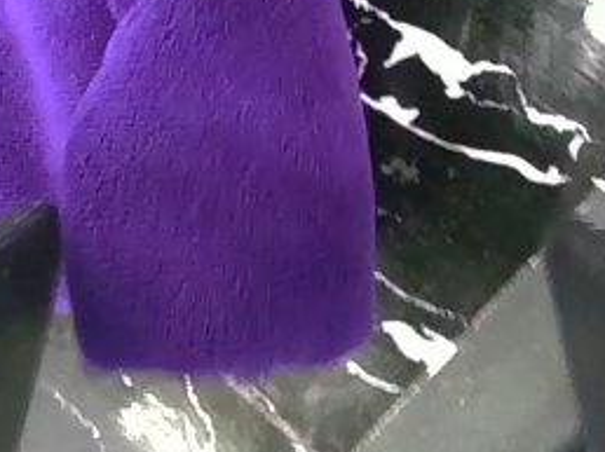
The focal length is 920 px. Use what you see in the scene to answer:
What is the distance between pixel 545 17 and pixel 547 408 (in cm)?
7.8

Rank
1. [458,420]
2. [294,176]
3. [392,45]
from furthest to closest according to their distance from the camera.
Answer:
1. [458,420]
2. [392,45]
3. [294,176]

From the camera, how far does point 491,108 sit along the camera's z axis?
0.169 meters

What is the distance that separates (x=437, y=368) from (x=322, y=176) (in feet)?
0.219

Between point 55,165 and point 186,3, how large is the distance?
0.205ft

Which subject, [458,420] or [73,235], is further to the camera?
[458,420]

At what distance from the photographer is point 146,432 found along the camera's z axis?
7.97 inches

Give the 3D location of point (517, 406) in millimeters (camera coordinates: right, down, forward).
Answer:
(43, 36, 187)

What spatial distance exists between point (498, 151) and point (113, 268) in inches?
3.00

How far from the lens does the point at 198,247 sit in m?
0.134

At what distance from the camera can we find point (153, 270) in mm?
135

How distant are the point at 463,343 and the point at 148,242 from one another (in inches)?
2.98

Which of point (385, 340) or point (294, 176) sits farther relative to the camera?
point (385, 340)

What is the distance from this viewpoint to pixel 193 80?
0.128m

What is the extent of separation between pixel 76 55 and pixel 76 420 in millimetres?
82

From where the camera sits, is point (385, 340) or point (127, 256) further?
point (385, 340)

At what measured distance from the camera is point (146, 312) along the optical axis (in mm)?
136

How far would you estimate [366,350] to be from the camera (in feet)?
0.613

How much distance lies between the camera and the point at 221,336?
0.449 feet

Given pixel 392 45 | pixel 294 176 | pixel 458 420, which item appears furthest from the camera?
pixel 458 420

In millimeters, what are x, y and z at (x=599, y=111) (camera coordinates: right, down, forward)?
(54, -21, 165)

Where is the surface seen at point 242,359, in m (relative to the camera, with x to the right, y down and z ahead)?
(-0.009, 0.019, 0.139)

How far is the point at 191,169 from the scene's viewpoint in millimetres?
131
